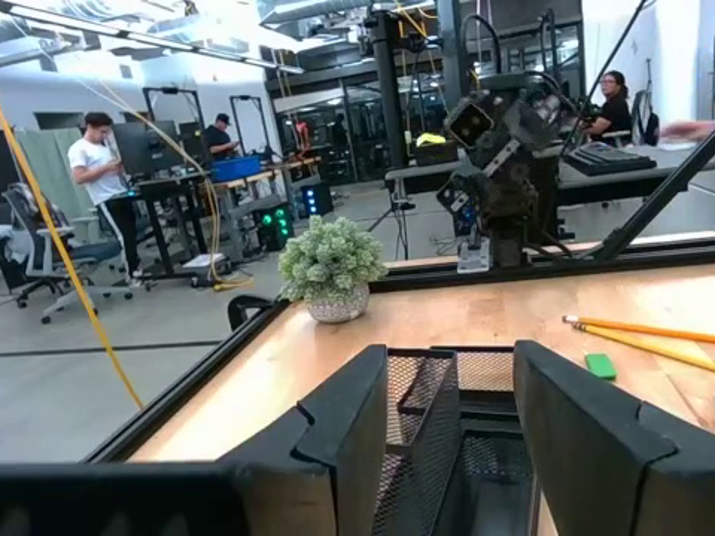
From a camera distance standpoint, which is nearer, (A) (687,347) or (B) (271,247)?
(A) (687,347)

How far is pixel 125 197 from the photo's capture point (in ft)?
13.911

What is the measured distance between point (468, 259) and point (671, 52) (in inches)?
193.68

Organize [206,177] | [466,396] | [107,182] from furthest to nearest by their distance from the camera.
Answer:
[206,177]
[107,182]
[466,396]

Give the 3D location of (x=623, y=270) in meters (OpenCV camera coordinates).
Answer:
(0.395, 0.003, 0.683)

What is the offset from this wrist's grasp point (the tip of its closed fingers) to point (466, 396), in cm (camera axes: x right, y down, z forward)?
(8.3, 10.0, 33.5)

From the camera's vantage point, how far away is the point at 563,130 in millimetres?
533

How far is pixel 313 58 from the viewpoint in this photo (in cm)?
533.7

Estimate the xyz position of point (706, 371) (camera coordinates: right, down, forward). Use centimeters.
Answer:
(31.7, 9.4, 40.7)

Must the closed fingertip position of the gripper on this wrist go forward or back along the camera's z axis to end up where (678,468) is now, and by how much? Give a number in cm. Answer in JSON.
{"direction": "back", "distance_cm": 5.6}

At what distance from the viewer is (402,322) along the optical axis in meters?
0.653

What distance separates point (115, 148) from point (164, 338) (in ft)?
6.439

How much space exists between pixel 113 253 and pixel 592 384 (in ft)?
15.546

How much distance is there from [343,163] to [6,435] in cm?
395.7

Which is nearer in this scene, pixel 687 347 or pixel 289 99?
pixel 687 347

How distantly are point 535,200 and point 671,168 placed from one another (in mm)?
569

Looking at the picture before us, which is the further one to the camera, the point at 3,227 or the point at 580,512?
the point at 3,227

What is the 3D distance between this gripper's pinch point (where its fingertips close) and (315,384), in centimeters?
44.1

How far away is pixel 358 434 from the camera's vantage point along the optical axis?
0.240 ft

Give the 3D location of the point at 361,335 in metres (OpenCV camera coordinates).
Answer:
(0.006, 0.089, 0.634)

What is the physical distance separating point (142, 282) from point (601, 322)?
15.172ft

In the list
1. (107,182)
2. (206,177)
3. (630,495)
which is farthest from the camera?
(206,177)

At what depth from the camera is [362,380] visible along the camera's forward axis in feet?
0.274

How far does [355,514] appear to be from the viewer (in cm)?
7.8

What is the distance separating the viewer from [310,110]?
5.318m

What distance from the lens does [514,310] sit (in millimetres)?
622

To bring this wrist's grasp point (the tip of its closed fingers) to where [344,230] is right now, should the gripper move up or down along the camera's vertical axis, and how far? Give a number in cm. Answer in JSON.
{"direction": "up", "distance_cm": 7.2}
